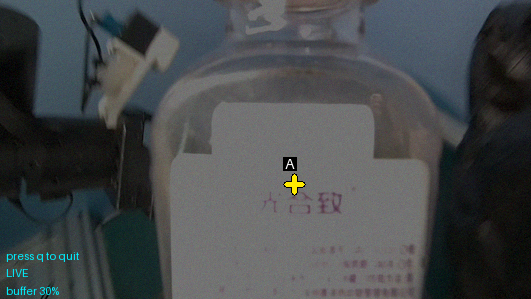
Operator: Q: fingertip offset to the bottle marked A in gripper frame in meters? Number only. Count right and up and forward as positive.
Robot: [0.004, 0.045, -0.011]
